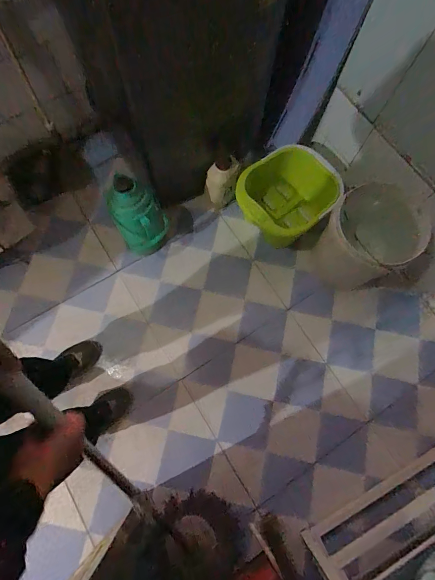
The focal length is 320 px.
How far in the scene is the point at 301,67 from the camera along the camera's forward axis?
1.11 metres

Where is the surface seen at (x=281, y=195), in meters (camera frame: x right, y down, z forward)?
(0.272, -0.399, 1.332)

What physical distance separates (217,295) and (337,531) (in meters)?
0.89

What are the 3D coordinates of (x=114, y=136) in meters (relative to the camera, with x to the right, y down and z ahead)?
(-0.410, -0.614, 1.260)

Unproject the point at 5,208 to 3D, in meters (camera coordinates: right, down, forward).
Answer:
(-0.870, -0.337, 1.296)

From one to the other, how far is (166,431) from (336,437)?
2.000ft

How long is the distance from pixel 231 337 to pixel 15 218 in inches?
40.07

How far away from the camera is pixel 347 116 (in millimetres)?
1142

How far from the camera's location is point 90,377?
115.0 cm

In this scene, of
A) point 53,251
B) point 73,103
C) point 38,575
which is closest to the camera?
point 38,575

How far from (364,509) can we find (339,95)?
1427 millimetres

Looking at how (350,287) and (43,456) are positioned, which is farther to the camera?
(350,287)

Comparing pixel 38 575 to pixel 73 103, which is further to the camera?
pixel 73 103

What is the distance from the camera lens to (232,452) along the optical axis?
1.12 metres

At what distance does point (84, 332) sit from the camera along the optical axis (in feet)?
3.98

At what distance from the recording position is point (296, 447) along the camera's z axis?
3.703 ft

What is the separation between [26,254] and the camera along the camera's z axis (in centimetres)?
131.0

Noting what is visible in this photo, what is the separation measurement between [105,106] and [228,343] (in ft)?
3.26

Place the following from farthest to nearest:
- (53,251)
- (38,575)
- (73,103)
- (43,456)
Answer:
(53,251)
(73,103)
(38,575)
(43,456)

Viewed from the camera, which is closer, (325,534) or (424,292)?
(325,534)

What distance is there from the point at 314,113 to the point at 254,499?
1.45m

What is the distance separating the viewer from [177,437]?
1.14 meters

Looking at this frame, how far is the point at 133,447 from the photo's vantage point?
1102mm
